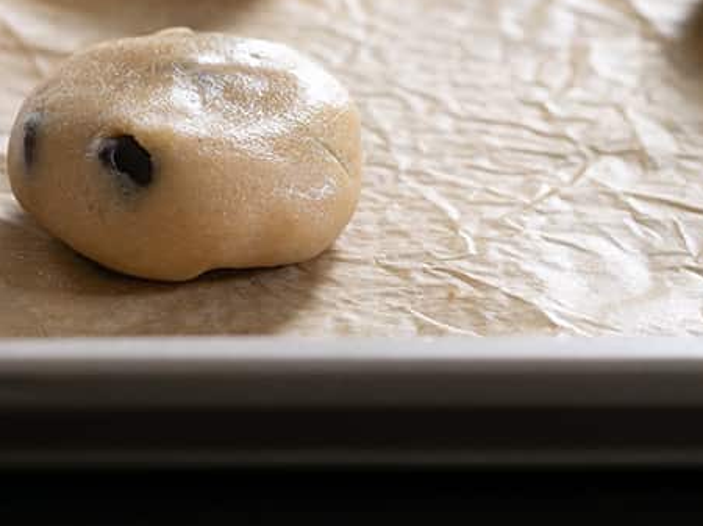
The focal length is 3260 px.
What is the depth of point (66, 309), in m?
0.491
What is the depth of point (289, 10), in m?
0.561
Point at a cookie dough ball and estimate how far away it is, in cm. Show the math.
Position in the image: (189, 153)
Opposite edges: (8, 153), (361, 159)
Span in the image = sqrt((361 - 8)^2 + (159 - 153)^2) = 353 px
Actual span ≈ 5.4 cm
Depth = focal length * actual span / span in the image = 3260 * 5.4 / 353 = 49.9 cm
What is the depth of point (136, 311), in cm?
49.0
